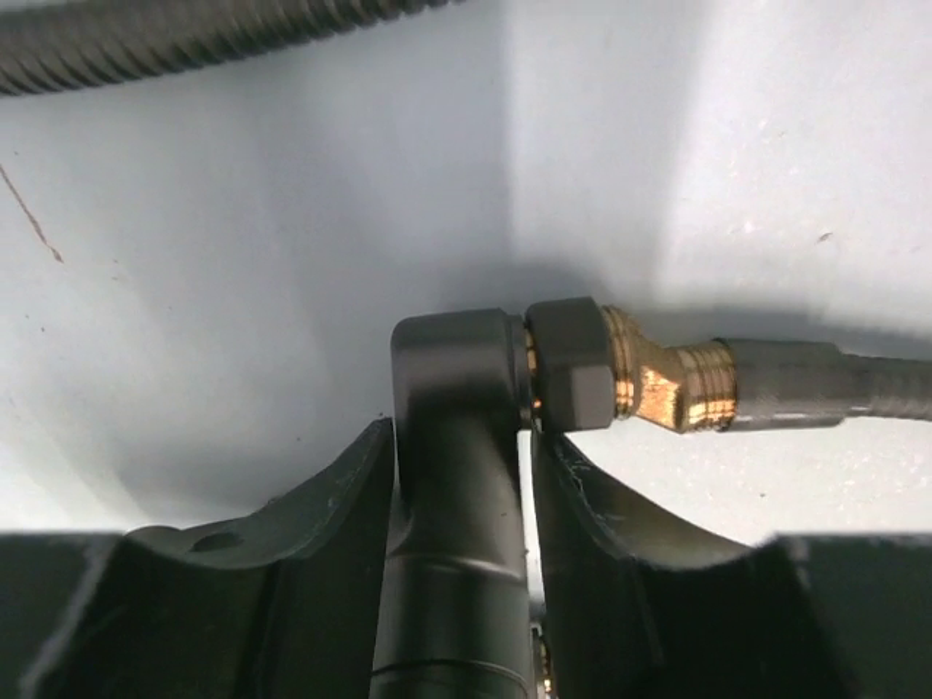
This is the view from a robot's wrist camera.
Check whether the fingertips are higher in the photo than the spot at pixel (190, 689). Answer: Yep.
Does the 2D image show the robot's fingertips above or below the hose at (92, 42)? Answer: The robot's fingertips appear below the hose at (92, 42) in the 2D image.
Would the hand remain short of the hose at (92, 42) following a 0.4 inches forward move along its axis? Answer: yep
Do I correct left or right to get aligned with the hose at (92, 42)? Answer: Left, I think.
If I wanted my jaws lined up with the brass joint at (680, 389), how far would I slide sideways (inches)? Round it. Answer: Maybe 2 inches right.
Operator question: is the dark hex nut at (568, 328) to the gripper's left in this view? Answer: nope
